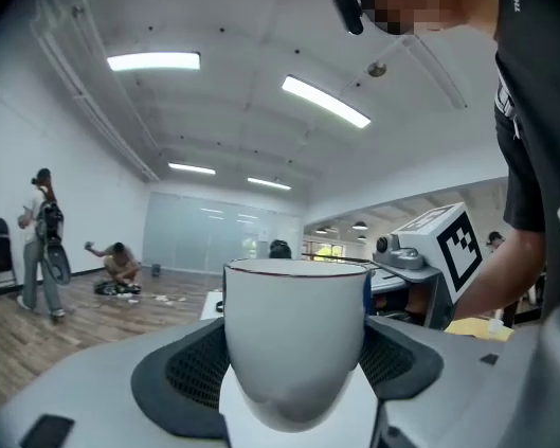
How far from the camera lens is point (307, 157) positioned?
14.658 ft

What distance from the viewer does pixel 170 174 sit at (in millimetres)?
4782

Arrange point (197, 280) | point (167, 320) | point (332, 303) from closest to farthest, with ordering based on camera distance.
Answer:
point (332, 303), point (167, 320), point (197, 280)

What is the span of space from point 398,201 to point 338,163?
2358mm

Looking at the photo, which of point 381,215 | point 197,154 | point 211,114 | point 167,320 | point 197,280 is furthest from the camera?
point 381,215

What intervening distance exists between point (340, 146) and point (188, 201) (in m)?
4.746

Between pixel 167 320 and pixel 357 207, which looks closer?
pixel 167 320

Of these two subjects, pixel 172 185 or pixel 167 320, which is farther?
pixel 172 185

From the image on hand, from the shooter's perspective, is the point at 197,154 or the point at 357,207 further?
the point at 197,154

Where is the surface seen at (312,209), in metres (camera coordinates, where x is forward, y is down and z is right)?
(5.602, -0.541, 1.164)

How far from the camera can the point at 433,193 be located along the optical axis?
188.7 cm

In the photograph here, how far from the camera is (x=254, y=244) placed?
5334 mm

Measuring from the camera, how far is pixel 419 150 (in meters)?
2.087

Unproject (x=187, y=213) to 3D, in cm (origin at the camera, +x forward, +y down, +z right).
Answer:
(479.2, -37.4, -293.1)

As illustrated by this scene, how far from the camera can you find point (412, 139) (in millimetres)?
2218

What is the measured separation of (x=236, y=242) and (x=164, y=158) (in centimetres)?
324.4

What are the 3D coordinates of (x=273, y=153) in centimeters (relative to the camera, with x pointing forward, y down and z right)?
(458.7, -210.8, -20.9)

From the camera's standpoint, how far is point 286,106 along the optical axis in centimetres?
285.0

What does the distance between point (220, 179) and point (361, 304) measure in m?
5.853

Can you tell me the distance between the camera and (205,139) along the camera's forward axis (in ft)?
13.524

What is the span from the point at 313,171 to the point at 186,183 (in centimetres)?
418.8

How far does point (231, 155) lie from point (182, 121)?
1.585 meters

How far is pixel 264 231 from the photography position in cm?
551.9
